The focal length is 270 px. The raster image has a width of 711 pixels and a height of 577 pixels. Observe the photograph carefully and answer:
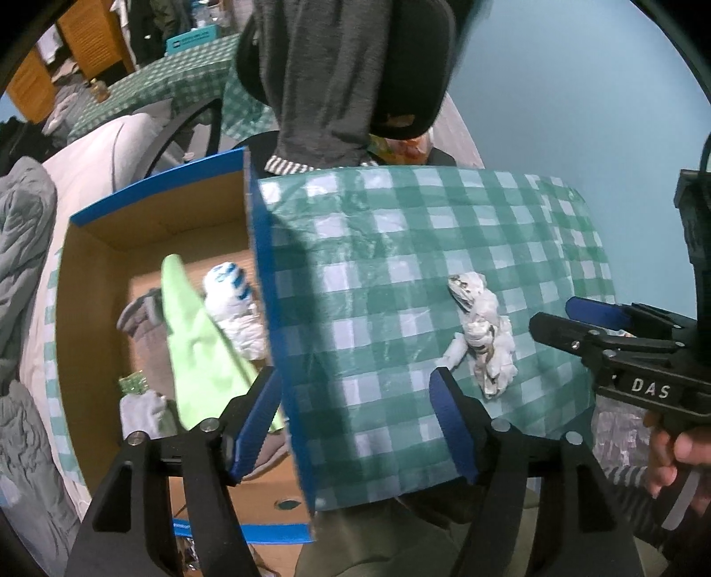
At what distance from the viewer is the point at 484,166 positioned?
709mm

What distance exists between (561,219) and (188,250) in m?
0.55

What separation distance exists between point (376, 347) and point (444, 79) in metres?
0.46

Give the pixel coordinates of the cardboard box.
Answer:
(262, 266)

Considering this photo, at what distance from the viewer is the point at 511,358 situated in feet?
0.81

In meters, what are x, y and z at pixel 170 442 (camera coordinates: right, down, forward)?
(-0.063, 0.049, 0.068)

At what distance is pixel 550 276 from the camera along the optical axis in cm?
31.9

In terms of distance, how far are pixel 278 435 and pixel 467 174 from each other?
402 millimetres

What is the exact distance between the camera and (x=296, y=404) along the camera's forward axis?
0.841 ft

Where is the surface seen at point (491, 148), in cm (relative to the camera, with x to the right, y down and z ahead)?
(41.1, -45.1, 64.9)

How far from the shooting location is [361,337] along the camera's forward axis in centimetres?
27.8

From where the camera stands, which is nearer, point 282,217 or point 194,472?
point 194,472

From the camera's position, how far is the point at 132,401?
0.550ft

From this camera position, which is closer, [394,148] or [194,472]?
[194,472]

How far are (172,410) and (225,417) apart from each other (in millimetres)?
183

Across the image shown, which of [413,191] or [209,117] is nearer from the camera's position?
[413,191]

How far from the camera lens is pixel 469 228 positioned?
0.32 m

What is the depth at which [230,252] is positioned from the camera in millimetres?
279
